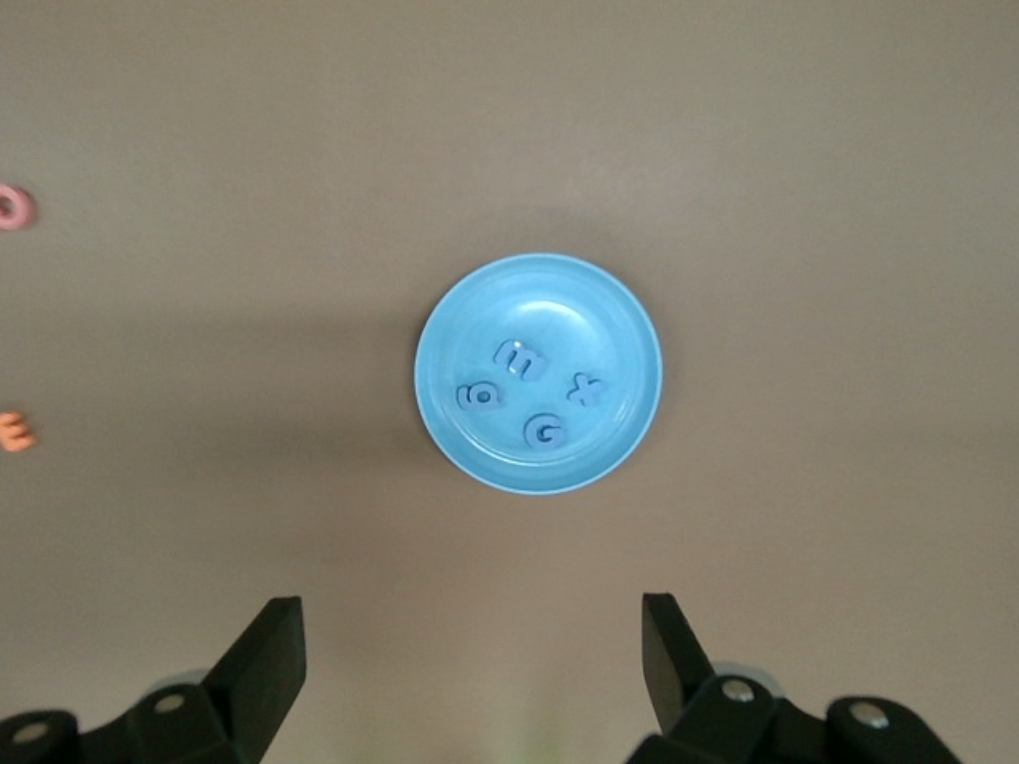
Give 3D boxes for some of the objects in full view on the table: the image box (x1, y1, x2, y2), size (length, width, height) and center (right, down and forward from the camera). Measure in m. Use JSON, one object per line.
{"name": "blue plate", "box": [416, 253, 662, 493], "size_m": [0.194, 0.191, 0.021], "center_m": [0.023, -0.005, 0.507]}

